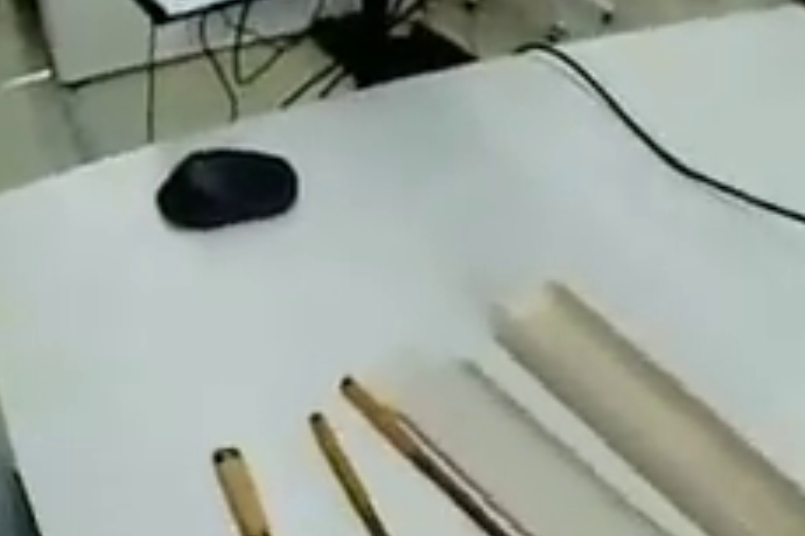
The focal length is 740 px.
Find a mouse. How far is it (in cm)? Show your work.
Position in the image: (218, 187)
Opposite edges: (159, 189), (295, 189)
Apparent span = 295 − 159 = 136 px
True span ≈ 9.7 cm
Depth = focal length × true span / apparent span = 740 × 9.7 / 136 = 52.8 cm
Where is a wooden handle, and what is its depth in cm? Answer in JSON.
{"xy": [236, 481], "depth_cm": 36.2}
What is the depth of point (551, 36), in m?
2.525
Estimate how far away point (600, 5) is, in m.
2.717
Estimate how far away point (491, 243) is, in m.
0.523
